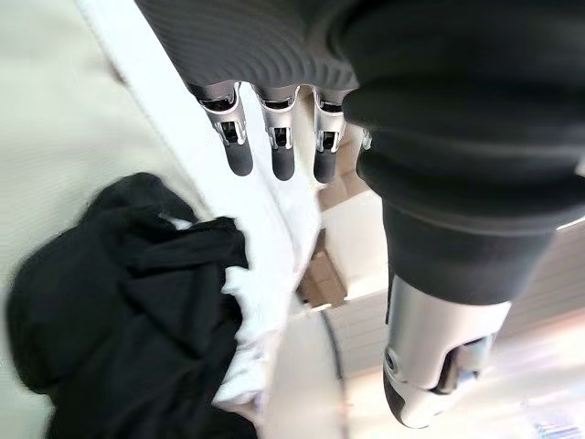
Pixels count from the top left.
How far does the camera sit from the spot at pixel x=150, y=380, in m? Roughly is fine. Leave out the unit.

0.21

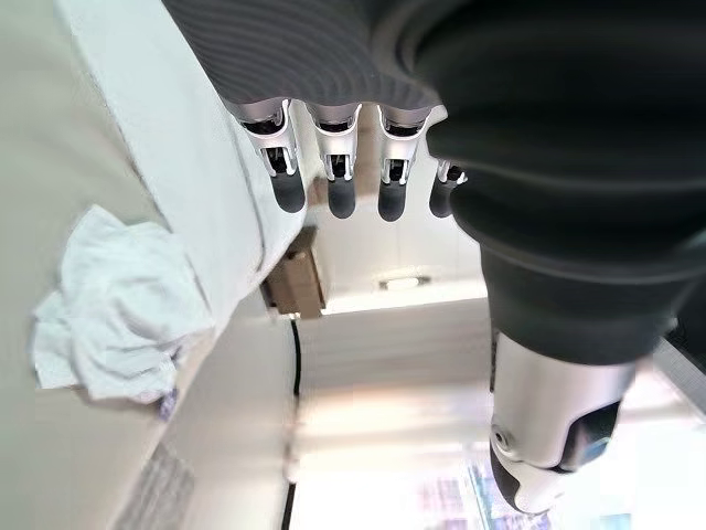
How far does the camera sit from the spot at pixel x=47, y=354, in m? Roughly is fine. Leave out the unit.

0.31

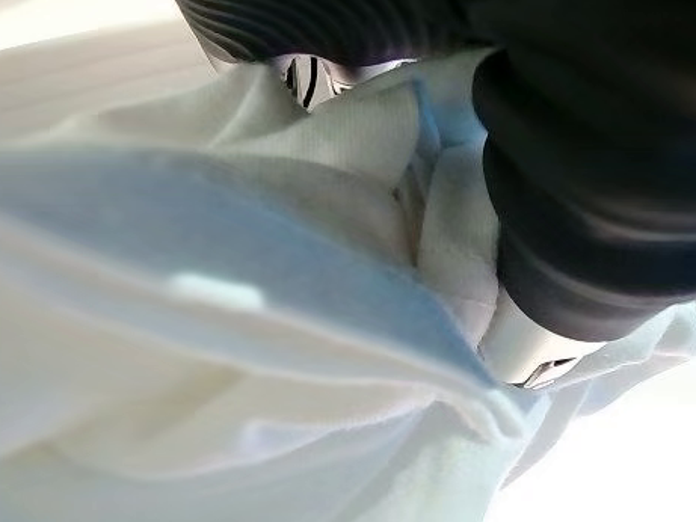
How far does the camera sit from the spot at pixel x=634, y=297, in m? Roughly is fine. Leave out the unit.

0.07

